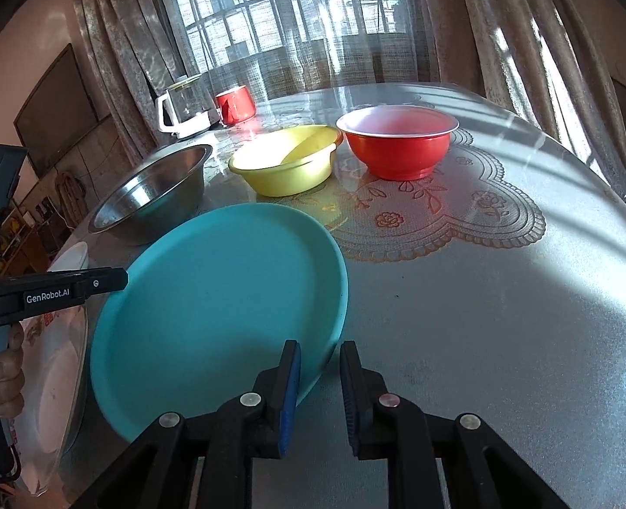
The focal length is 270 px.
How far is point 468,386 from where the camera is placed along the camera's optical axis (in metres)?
0.100

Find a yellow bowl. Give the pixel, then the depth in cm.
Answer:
(287,165), 21.1 cm

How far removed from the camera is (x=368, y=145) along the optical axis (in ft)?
0.683

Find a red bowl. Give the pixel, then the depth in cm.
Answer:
(396, 146), 19.6 cm

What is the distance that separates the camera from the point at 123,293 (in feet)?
0.615

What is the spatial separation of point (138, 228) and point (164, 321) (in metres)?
0.117

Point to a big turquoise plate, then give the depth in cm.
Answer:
(217, 313), 16.1 cm

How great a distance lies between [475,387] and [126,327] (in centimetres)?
23.2

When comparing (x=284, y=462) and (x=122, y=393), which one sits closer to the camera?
(x=284, y=462)

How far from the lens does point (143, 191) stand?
0.312 metres

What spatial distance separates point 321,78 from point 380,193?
37.26 inches

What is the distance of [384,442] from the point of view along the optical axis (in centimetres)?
5.9

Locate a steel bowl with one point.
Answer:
(152, 199)

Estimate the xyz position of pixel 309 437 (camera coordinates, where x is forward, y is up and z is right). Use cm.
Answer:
(10.1, -8.2, -0.2)

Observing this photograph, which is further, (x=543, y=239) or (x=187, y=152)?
(x=187, y=152)

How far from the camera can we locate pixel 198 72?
0.876m

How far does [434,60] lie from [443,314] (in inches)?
41.47

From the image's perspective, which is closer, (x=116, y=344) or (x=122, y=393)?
(x=122, y=393)

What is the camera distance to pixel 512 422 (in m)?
0.080

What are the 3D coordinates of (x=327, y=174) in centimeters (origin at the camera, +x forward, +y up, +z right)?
(25.2, 7.7, 1.4)

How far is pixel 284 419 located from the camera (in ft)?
0.223
